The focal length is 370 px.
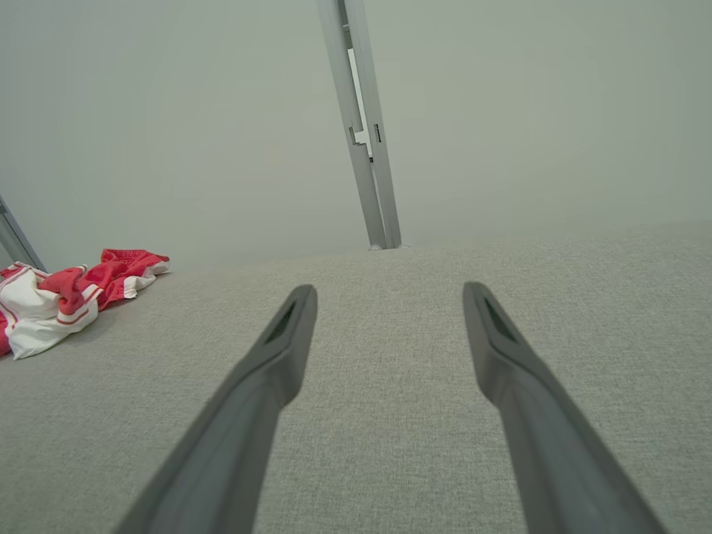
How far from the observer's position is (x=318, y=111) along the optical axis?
73.5cm

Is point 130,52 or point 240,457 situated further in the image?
point 130,52

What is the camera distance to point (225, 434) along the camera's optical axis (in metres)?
0.065

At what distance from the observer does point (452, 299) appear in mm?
350

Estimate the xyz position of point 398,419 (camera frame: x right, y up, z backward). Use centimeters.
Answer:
(2.9, -10.2, -24.4)

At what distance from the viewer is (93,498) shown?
248 millimetres

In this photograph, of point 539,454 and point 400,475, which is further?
point 400,475

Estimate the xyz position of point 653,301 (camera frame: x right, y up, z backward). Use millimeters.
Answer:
(252, -29, -292)

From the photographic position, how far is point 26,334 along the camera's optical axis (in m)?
0.442

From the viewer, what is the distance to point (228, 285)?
491mm

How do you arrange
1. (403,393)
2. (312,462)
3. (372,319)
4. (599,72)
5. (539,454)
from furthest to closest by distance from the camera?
(599,72) → (372,319) → (403,393) → (312,462) → (539,454)

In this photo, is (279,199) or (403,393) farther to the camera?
(279,199)

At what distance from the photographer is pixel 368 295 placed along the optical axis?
0.387 metres

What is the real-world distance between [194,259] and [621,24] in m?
1.018

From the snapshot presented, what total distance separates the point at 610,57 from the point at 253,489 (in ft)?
2.588

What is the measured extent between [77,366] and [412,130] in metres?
0.630

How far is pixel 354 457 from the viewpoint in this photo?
0.747ft

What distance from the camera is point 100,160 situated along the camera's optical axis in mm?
884

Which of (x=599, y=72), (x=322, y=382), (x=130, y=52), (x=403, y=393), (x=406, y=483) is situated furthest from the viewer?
(x=130, y=52)

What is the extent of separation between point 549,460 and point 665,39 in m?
0.799

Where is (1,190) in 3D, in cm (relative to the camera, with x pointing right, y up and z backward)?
(-94.3, 20.5, -98.2)

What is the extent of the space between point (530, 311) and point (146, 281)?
54.0cm

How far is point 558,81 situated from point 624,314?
510mm
